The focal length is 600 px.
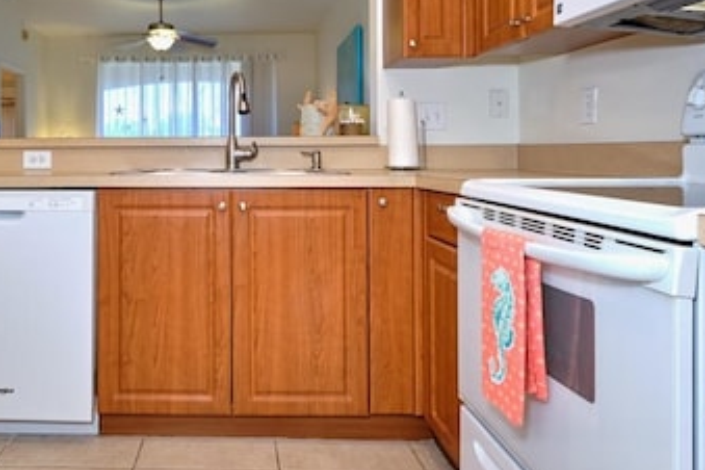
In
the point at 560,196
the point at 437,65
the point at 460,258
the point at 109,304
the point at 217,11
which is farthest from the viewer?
the point at 217,11

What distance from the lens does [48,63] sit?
6.79m

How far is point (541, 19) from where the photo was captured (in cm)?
175

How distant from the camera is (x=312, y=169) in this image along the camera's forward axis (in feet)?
7.89

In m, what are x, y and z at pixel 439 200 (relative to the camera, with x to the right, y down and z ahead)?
(0.25, -0.11, 1.91)

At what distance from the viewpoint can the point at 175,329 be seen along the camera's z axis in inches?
77.9

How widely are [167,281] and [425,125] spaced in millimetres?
1225

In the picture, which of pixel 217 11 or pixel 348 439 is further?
pixel 217 11

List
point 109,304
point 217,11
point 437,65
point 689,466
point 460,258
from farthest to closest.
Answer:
point 217,11, point 437,65, point 109,304, point 460,258, point 689,466

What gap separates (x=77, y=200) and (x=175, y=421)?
0.82 m

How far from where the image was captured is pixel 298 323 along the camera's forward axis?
205 centimetres

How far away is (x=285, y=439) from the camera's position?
2126 millimetres

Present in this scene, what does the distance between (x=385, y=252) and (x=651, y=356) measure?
1.17 meters

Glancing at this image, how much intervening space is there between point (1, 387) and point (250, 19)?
5461mm

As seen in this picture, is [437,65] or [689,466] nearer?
[689,466]

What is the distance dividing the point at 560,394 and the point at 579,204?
335mm

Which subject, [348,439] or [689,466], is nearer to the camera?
[689,466]

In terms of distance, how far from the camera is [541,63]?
7.78 ft

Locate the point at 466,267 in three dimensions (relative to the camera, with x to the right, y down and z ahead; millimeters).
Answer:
(261, 69, 1548)

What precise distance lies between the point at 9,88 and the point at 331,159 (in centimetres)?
525

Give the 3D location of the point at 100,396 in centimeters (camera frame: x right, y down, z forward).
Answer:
(-85, 54, 197)

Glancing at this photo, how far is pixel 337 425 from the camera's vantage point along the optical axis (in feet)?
7.06

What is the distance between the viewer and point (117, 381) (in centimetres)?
197
